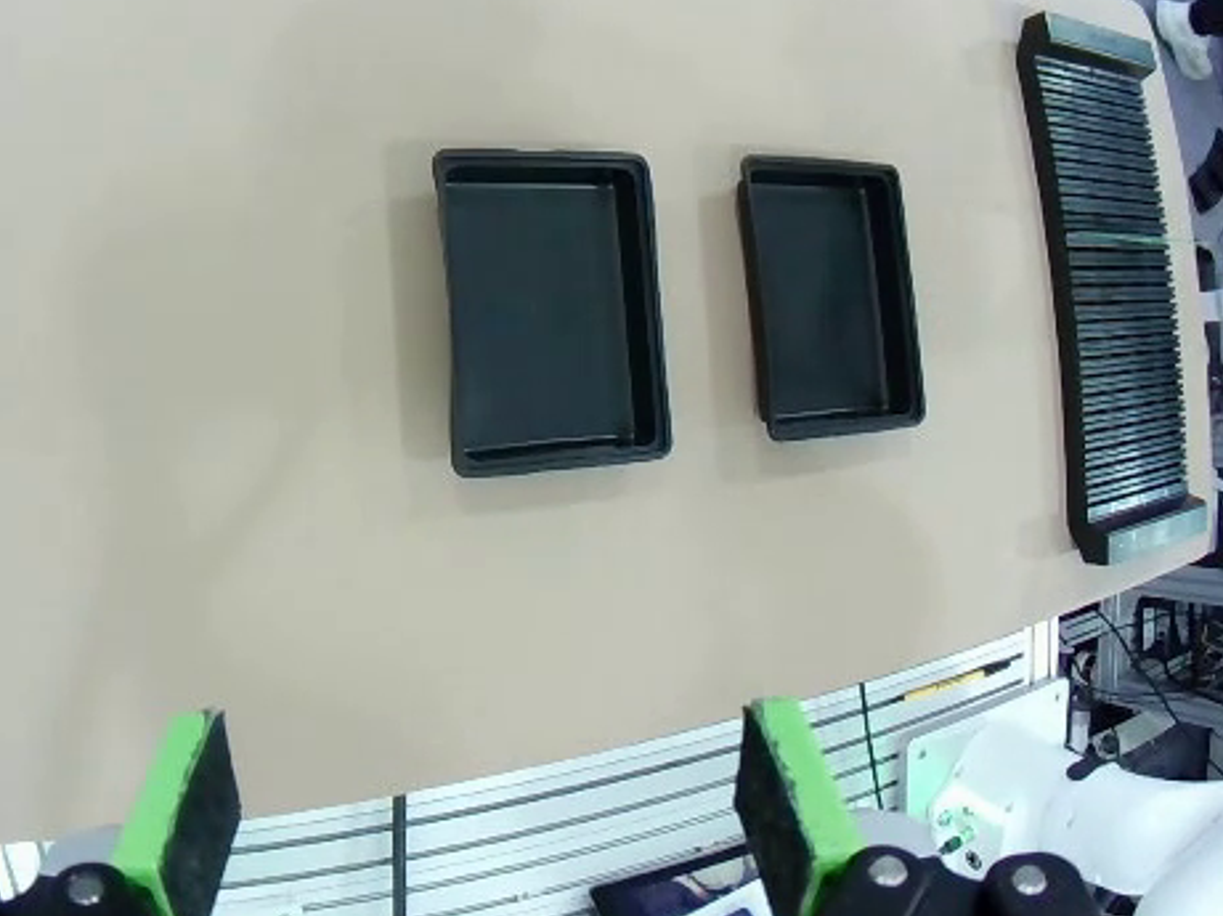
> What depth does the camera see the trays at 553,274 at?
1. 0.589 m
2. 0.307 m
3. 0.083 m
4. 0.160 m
1
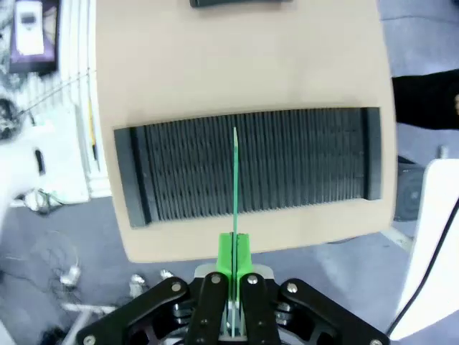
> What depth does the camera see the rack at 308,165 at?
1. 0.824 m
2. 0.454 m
2
